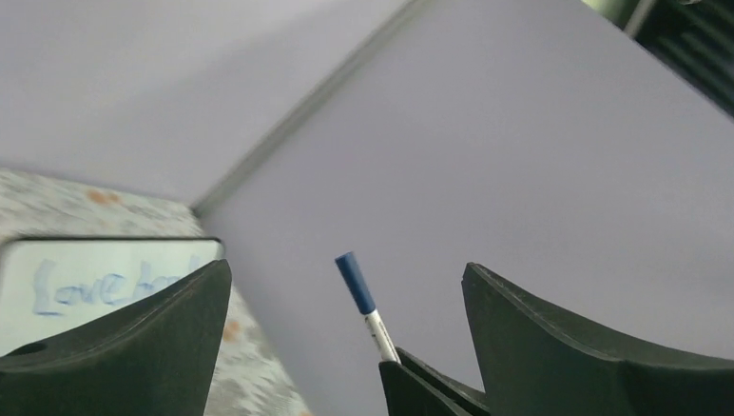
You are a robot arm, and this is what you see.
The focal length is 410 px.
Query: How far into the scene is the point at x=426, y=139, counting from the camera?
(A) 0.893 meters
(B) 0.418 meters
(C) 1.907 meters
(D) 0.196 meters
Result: (A)
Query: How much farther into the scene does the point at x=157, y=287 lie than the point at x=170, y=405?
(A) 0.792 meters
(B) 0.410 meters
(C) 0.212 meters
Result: (B)
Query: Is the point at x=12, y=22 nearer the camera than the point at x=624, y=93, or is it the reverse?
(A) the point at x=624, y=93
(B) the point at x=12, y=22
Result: (B)
